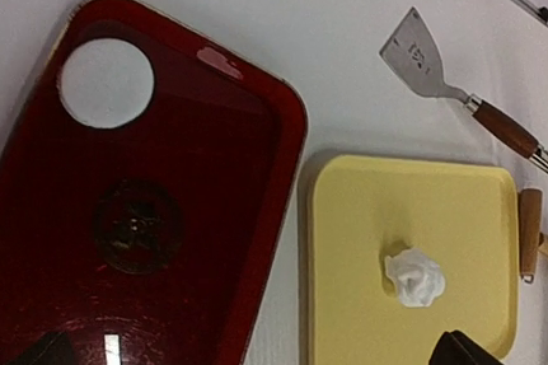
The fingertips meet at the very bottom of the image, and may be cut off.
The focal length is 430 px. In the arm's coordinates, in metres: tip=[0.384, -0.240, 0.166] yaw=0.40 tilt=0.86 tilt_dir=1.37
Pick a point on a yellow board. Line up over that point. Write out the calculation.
Yellow board: pixel (375, 206)
Going straight down, the gripper lands at: (104, 285)
Gap right in the image: about 0.209 m
Gap up in the image: about 0.053 m
Image right, in the arm's axes = (cos(yaw), sin(yaw)) = (cos(0.40), sin(0.40)) = (0.921, 0.389)
Image up, in the arm's axes = (-sin(yaw), cos(yaw)) = (-0.389, 0.921)
Move = gap right * image right + gap up * image up = 0.209 * (0.921, 0.389) + 0.053 * (-0.389, 0.921) = (0.172, 0.130) m
Target = tip + move = (0.384, -0.240) + (0.172, 0.130) = (0.556, -0.110) m
Distance to move = sqrt(0.172^2 + 0.130^2) = 0.216 m
Lined up before the move (within 0.02 m)? 0.216 >= 0.02, so no
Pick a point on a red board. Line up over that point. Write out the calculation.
Red board: pixel (200, 171)
Going straight down, the gripper lands at: (104, 285)
Gap right in the image: about 0.058 m
Gap up in the image: about 0.070 m
Image right, in the arm's axes = (cos(yaw), sin(yaw)) = (cos(0.40), sin(0.40)) = (0.921, 0.389)
Image up, in the arm's axes = (-sin(yaw), cos(yaw)) = (-0.389, 0.921)
Move = gap right * image right + gap up * image up = 0.058 * (0.921, 0.389) + 0.070 * (-0.389, 0.921) = (0.026, 0.087) m
Target = tip + move = (0.384, -0.240) + (0.026, 0.087) = (0.410, -0.153) m
Distance to move = sqrt(0.026^2 + 0.087^2) = 0.091 m
Lined up before the move (within 0.02 m)? 0.091 >= 0.02, so no
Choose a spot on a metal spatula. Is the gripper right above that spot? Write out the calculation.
Metal spatula: pixel (410, 51)
Going straight down, the gripper lands at: (104, 285)
Gap right in the image: about 0.268 m
Gap up in the image: about 0.202 m
Image right, in the arm's axes = (cos(yaw), sin(yaw)) = (cos(0.40), sin(0.40)) = (0.921, 0.389)
Image up, in the arm's axes = (-sin(yaw), cos(yaw)) = (-0.389, 0.921)
Move = gap right * image right + gap up * image up = 0.268 * (0.921, 0.389) + 0.202 * (-0.389, 0.921) = (0.168, 0.290) m
Target = tip + move = (0.384, -0.240) + (0.168, 0.290) = (0.552, 0.050) m
Distance to move = sqrt(0.168^2 + 0.290^2) = 0.335 m
Lined up (within 0.02 m)? 0.335 >= 0.02, so no
